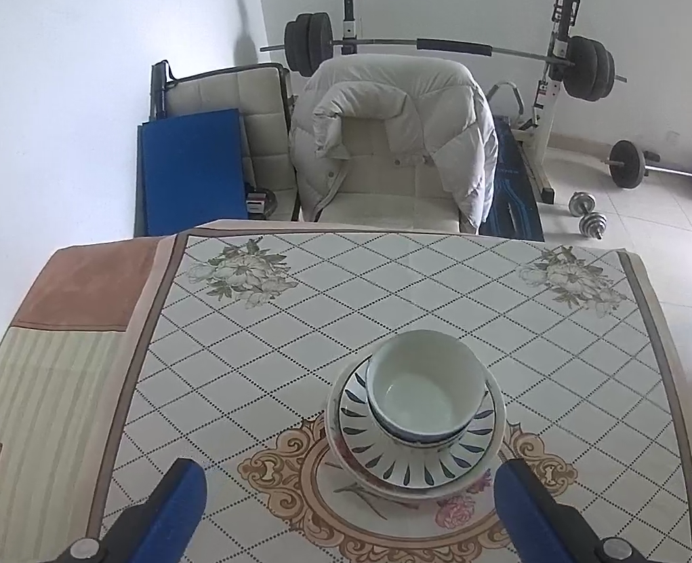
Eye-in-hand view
<question>What's the spatial distance between the surface at <168, 50> and the surface at <252, 238>?
[1] 41.7 centimetres
[2] 191.2 centimetres
[3] 89.3 centimetres</question>
<answer>3</answer>
<question>For the surface at <305, 164> and the surface at <93, 351>, how much farther from the camera is the first?
[1] 20.4 centimetres
[2] 34.7 centimetres
[3] 100.6 centimetres
[4] 59.1 centimetres</question>
<answer>4</answer>
<question>Does the surface at <168, 50> lie farther from the camera than the surface at <252, 238>?
[1] No
[2] Yes</question>
<answer>2</answer>
<question>Check which of the surface at <249, 369> and the surface at <173, 302> is farther from the camera.
[1] the surface at <173, 302>
[2] the surface at <249, 369></question>
<answer>1</answer>
<question>How far is the surface at <93, 351> to the surface at <249, 369>?
[1] 27.6 centimetres
[2] 55.0 centimetres</question>
<answer>1</answer>
<question>How far from the camera would you say the surface at <443, 86> is?
[1] 48.6 centimetres
[2] 382.9 centimetres
[3] 96.7 centimetres
[4] 192.4 centimetres</question>
<answer>3</answer>
<question>How far do you reckon the surface at <443, 86> is from the surface at <305, 164>?
[1] 21.5 centimetres
[2] 43.9 centimetres</question>
<answer>2</answer>
